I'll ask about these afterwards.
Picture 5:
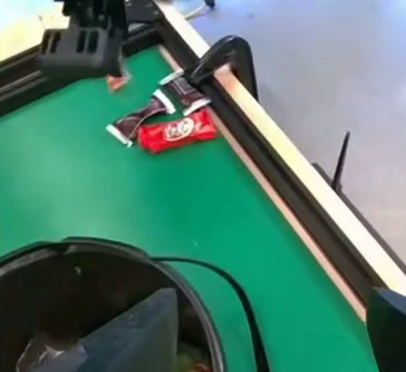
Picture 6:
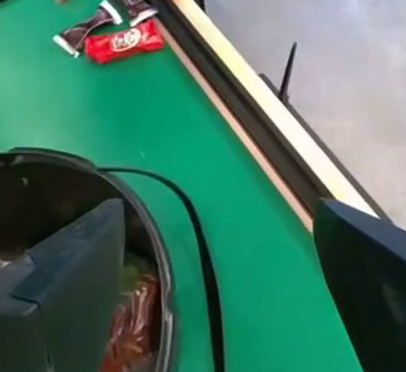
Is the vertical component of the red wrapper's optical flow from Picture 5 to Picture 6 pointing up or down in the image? Up
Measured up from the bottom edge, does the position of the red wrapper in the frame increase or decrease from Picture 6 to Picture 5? Decrease
